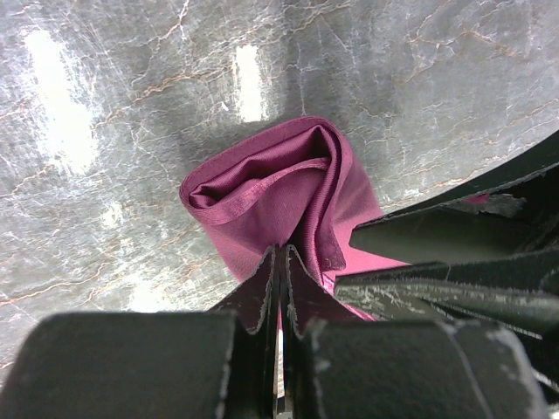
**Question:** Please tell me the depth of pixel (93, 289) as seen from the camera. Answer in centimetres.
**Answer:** 17.3 centimeters.

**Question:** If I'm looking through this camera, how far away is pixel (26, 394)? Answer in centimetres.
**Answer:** 3.0 centimeters.

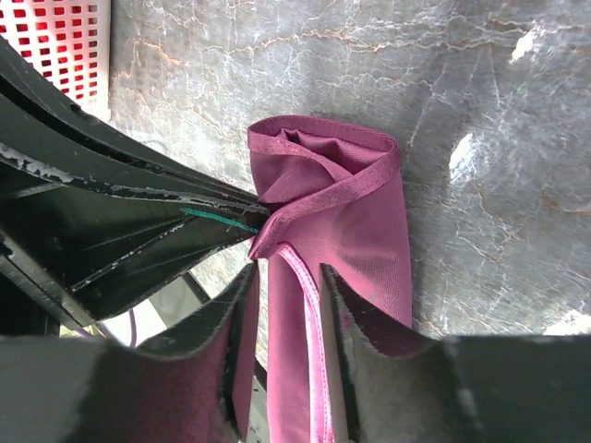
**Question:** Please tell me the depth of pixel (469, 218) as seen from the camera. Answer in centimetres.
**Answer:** 13.7 centimeters.

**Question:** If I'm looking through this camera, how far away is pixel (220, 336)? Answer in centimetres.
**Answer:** 7.8 centimeters.

